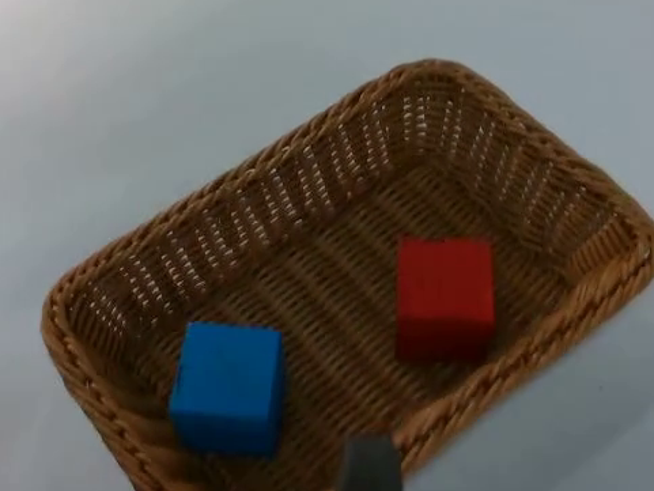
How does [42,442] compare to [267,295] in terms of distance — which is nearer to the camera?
[42,442]

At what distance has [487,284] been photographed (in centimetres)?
43.1

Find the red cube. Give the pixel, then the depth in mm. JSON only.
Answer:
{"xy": [443, 297], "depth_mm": 428}

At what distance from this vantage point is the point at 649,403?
45.5 cm

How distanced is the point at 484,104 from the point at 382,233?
98mm

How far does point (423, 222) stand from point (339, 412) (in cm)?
13.6

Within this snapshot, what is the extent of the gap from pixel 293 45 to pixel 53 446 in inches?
13.06

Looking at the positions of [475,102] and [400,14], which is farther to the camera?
[400,14]

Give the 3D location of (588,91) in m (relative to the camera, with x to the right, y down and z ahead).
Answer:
(0.178, -0.105, 0.580)

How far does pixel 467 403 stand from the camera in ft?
1.293

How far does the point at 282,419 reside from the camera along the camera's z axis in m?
0.446

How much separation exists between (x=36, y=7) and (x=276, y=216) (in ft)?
0.985

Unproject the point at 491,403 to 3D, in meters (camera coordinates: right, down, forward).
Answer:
(0.078, 0.075, 0.397)

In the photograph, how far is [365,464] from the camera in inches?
4.03

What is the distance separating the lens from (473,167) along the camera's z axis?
20.64 inches

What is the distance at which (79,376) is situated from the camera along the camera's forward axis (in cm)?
40.6

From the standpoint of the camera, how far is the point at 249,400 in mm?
397

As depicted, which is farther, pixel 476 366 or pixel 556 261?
pixel 556 261
